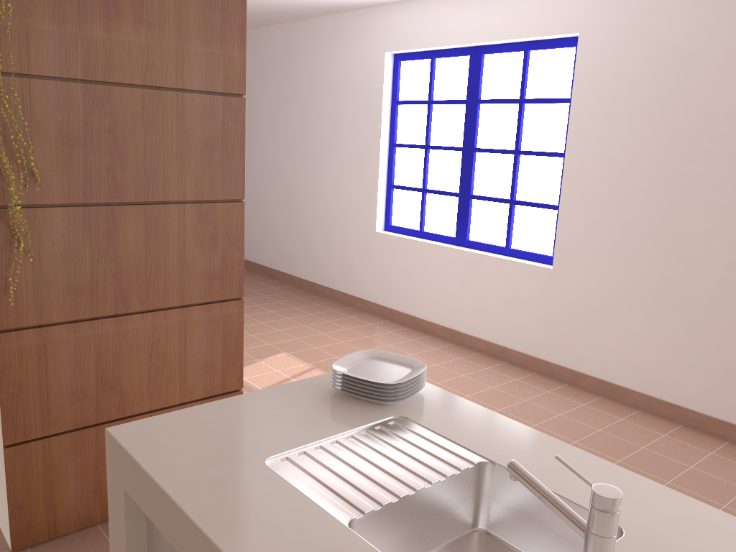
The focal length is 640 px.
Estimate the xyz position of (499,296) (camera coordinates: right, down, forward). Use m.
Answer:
(0.91, 0.14, 4.44)

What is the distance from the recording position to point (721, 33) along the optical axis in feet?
10.5

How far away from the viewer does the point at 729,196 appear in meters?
3.25

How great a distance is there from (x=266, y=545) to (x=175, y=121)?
5.49ft

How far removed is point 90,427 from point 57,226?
742 millimetres

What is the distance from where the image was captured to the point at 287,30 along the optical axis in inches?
237

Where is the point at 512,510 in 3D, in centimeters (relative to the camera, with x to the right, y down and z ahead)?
(30, 50, 135)

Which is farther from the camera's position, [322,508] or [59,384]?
[59,384]

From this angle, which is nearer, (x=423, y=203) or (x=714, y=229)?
(x=714, y=229)

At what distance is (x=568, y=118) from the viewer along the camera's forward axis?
13.1 feet

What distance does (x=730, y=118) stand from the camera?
10.5 ft

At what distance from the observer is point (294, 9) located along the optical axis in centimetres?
537

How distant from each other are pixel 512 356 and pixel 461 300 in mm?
576

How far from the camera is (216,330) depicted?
8.41 ft

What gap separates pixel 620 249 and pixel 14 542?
328cm

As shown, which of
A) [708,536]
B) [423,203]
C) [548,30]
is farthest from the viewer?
[423,203]

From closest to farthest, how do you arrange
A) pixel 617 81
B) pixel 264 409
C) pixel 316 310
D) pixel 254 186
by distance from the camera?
pixel 264 409
pixel 617 81
pixel 316 310
pixel 254 186

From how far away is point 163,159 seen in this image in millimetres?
2287

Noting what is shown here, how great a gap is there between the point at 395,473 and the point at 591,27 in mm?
3293

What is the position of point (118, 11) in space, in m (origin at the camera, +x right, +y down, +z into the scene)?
(-0.82, -0.87, 2.09)

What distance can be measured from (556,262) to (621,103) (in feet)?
3.36

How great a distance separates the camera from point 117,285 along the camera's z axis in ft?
7.43

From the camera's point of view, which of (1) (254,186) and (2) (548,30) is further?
(1) (254,186)
